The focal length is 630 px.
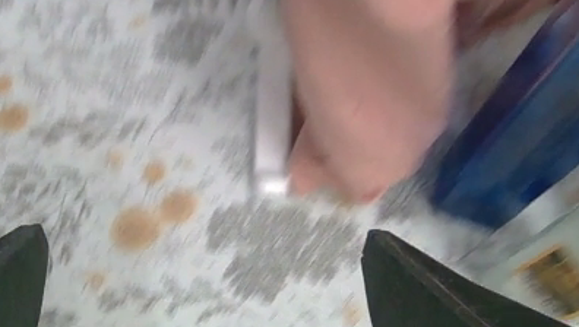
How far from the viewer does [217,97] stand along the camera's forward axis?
1.916 ft

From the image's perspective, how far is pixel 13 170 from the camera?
1.737 feet

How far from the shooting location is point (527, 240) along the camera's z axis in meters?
0.471

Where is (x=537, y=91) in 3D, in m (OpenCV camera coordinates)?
(0.144, -0.043, 0.389)

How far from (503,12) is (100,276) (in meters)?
0.445

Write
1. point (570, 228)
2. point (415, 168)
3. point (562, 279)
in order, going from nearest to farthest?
point (570, 228)
point (562, 279)
point (415, 168)

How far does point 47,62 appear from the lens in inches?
22.89

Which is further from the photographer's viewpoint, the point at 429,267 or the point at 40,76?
the point at 40,76

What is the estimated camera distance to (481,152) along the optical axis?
468mm

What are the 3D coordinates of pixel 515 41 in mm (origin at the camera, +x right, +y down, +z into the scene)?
(220, -120, 648)

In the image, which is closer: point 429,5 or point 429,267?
point 429,267

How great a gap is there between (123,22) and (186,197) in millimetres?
199

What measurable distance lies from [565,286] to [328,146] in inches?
7.12

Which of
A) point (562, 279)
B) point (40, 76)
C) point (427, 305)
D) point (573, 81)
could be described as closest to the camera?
point (427, 305)

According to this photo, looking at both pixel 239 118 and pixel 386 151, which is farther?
pixel 239 118

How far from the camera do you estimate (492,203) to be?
518mm

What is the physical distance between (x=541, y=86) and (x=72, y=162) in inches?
14.75

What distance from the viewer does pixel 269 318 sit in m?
0.501

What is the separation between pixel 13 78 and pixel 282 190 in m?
0.276

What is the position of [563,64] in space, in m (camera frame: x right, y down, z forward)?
(0.149, -0.054, 0.363)

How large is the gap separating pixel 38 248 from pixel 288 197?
1.364 ft

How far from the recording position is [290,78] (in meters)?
0.581

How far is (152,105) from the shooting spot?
57.3 cm
